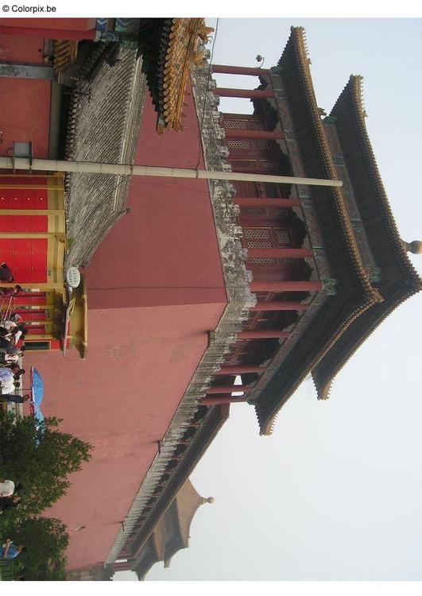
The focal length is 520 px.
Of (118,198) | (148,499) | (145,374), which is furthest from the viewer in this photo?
(148,499)

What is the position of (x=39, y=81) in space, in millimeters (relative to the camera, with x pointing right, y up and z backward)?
(-3091, 3900, -9352)

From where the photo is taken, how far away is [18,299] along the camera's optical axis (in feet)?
37.6

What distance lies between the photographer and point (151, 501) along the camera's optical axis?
2656 centimetres

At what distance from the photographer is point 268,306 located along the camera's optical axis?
620 inches

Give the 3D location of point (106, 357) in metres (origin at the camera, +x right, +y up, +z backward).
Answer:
(-2.88, -1.65, -14.25)

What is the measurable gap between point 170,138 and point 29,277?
6322 millimetres

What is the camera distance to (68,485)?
1406 cm

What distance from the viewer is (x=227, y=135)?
16922mm

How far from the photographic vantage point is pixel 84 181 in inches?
437

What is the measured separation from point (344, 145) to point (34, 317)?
473 inches

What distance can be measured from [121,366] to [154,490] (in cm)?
1286

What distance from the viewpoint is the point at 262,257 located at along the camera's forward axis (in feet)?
50.4

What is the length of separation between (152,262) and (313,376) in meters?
8.80

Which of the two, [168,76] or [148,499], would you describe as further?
[148,499]

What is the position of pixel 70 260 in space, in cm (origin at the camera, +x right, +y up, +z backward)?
(-314, 84, -1159)

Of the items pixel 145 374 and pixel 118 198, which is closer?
pixel 118 198

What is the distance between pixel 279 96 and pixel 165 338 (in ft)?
31.1

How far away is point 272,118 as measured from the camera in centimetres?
1780

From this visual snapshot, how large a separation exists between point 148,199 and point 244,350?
7342mm

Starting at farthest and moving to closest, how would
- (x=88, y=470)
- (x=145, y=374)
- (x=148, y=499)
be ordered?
(x=148, y=499), (x=88, y=470), (x=145, y=374)

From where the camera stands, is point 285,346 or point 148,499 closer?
point 285,346

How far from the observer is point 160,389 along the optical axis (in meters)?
16.7
